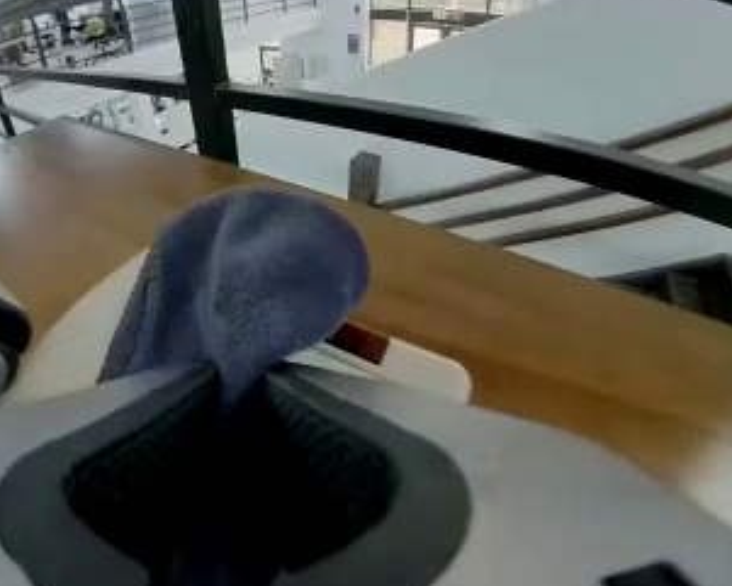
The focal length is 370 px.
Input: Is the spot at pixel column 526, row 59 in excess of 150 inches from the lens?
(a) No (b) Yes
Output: (a)
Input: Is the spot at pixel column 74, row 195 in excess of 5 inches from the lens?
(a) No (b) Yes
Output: (b)
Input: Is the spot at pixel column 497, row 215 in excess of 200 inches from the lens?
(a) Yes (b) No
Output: (b)
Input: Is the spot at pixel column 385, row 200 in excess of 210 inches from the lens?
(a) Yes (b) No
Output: (b)
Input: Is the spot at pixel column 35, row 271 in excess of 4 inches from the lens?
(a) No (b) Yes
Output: (b)
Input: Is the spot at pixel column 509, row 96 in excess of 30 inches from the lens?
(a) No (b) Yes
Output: (b)
